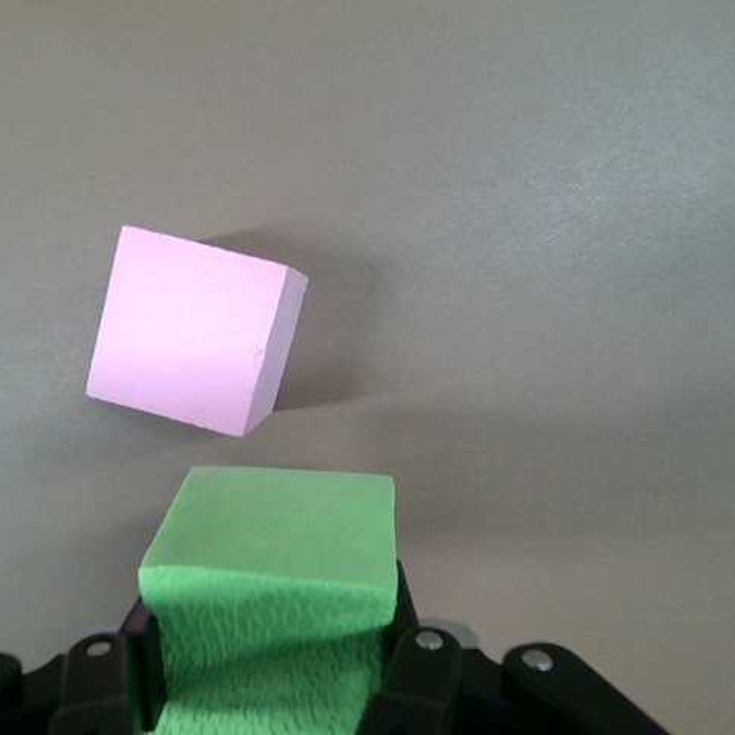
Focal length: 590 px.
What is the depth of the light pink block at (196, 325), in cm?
20.2
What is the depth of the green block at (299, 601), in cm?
12.5
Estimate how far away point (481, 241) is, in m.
0.244
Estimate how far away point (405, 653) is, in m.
0.111
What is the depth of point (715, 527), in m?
0.244
